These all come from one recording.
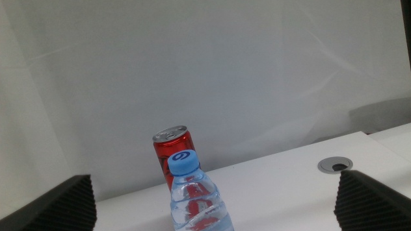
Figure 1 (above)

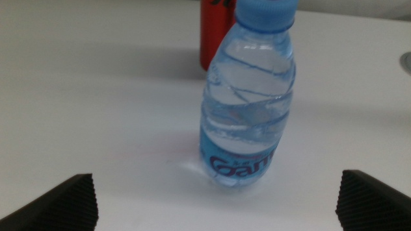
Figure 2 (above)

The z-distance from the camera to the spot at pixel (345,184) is 4 in.
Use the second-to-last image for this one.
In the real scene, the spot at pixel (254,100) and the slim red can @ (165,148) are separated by 10 in, point to point.
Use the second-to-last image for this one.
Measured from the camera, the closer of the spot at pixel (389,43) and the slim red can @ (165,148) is the slim red can @ (165,148).
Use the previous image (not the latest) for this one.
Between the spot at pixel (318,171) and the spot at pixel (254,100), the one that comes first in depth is the spot at pixel (318,171).
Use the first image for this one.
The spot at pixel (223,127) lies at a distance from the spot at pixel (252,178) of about 5 in.
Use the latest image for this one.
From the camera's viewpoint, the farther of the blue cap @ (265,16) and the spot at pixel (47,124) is the spot at pixel (47,124).
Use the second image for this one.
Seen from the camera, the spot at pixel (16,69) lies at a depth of 14 in.
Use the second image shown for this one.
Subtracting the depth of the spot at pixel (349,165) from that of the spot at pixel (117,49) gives 4 in.
